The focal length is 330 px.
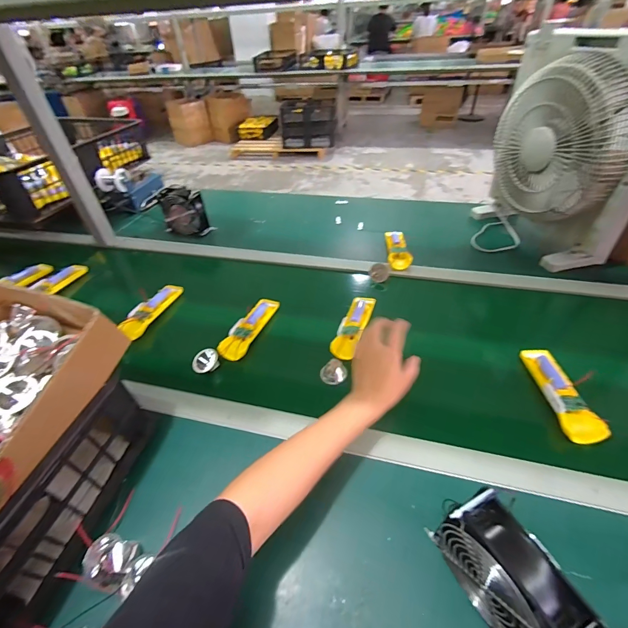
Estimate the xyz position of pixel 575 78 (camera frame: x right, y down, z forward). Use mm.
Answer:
(489, -442, 623)

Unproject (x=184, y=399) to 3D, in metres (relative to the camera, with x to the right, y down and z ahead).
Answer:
(-0.206, 0.136, 0.530)

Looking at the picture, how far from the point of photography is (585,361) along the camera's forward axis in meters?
0.895

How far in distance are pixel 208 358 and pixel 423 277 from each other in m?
0.505

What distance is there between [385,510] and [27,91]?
99.7 centimetres

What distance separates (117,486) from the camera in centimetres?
44.5

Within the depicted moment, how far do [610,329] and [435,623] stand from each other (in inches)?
32.48

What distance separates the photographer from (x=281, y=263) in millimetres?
842

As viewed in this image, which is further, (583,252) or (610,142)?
(583,252)

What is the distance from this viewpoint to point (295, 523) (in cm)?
41.4

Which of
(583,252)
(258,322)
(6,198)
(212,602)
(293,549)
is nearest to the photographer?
(212,602)

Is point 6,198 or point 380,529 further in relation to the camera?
point 6,198

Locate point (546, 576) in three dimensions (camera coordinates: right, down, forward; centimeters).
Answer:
(19.6, 22.1, 28.0)

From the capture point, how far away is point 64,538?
15.79 inches

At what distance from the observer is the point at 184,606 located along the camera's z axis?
0.247 m

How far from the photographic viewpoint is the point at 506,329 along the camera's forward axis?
3.120ft

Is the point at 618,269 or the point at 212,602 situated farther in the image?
the point at 618,269

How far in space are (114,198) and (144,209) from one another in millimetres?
101

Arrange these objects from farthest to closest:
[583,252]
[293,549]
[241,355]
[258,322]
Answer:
[583,252] → [258,322] → [241,355] → [293,549]

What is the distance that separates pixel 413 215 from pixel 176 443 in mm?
885

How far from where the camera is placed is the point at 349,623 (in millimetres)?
345

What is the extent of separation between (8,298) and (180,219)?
550 millimetres

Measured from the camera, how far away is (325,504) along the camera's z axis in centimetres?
42.9
